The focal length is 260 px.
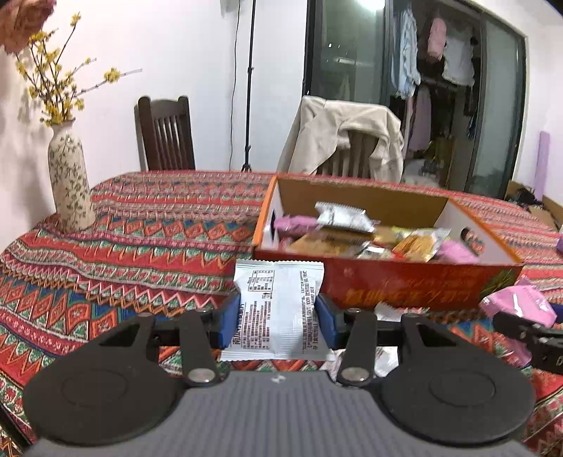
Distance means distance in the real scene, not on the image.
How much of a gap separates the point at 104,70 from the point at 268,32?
1.418m

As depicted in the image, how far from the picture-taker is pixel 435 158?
342.7 cm

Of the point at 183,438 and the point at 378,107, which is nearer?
the point at 183,438

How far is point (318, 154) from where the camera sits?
1158mm

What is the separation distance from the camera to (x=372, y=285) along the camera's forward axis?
0.770 feet

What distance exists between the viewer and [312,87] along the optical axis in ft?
5.771

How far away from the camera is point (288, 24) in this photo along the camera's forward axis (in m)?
1.442

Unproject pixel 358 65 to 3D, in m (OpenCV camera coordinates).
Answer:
(0.638, -1.360, 1.736)

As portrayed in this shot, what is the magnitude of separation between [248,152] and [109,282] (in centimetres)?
168.2

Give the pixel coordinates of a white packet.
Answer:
[278, 309]

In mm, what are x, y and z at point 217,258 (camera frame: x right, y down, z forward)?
(-79, 31, 330)

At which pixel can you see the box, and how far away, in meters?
(405, 285), 0.232 meters

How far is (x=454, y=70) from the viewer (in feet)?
6.781

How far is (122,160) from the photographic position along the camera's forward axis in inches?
26.51

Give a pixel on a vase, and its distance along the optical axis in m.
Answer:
(69, 182), 0.325 m

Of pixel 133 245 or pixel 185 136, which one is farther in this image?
pixel 185 136

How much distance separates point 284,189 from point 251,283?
0.986 feet

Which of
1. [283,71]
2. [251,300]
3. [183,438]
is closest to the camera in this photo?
[183,438]

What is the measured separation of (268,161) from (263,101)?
1.457 ft

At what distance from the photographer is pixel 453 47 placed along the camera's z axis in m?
1.901
